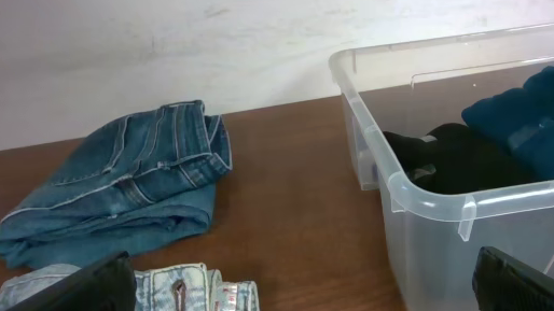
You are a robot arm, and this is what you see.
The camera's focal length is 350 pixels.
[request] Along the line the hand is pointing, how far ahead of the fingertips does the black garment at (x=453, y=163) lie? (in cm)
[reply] 20.2 cm
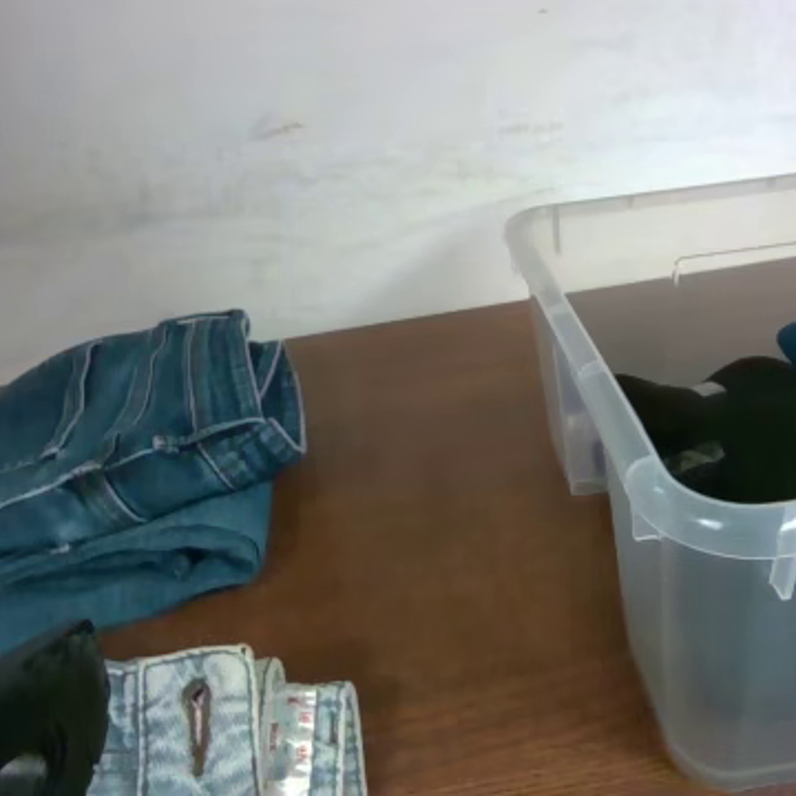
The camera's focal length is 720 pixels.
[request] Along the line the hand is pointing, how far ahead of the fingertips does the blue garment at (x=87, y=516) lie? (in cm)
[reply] 21.1 cm
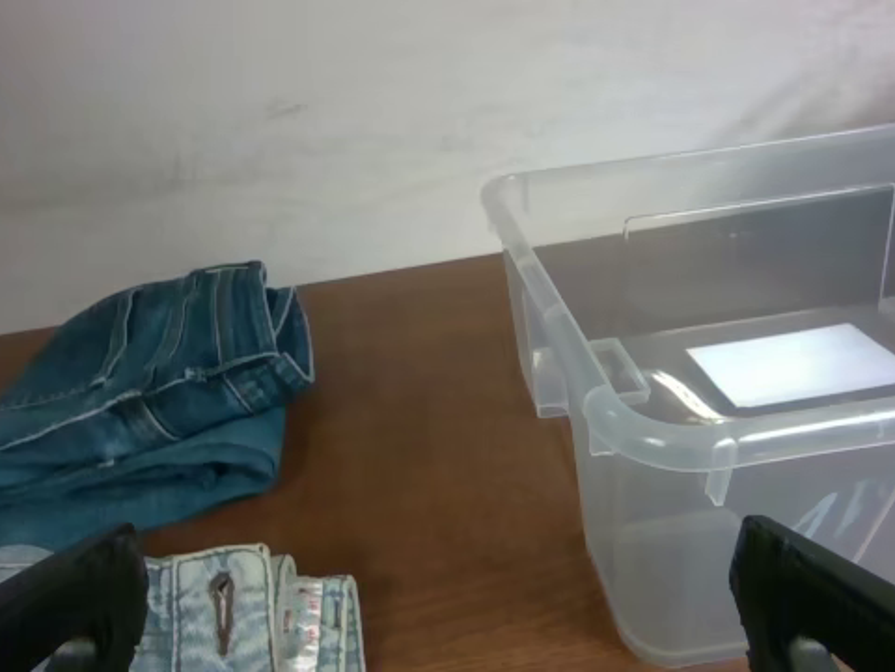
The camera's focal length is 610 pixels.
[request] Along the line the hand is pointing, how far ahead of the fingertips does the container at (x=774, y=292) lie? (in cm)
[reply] 34.4 cm
